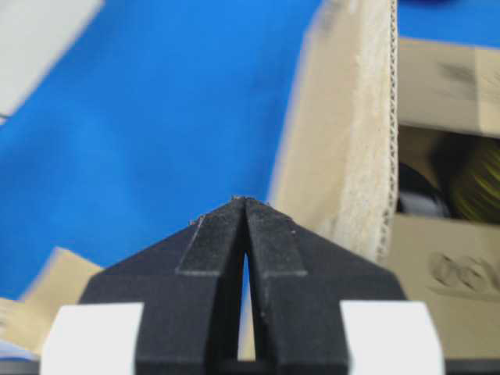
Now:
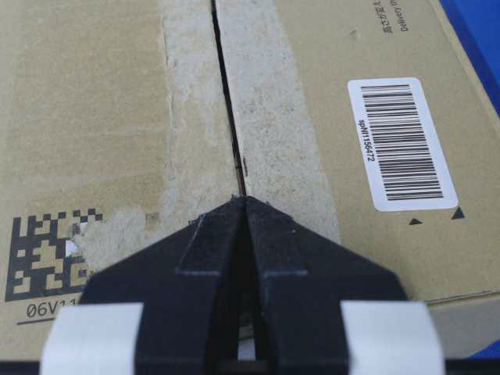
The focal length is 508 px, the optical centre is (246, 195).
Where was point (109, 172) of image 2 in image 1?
hidden
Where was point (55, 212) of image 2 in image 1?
hidden
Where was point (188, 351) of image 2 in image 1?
on the gripper
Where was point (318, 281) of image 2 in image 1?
on the gripper
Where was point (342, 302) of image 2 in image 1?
on the gripper
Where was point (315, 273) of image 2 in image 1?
on the gripper
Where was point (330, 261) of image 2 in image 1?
on the gripper
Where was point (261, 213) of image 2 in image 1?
on the gripper
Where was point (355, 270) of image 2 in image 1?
on the gripper
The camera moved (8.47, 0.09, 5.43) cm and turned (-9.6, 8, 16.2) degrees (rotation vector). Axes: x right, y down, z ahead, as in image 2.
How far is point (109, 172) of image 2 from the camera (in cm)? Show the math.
Same point in image 1: hidden, so can't triangulate
Estimated depth ≈ 16.6 cm
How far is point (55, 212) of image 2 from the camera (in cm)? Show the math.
Same point in image 1: hidden, so can't triangulate
Estimated depth ≈ 15.8 cm
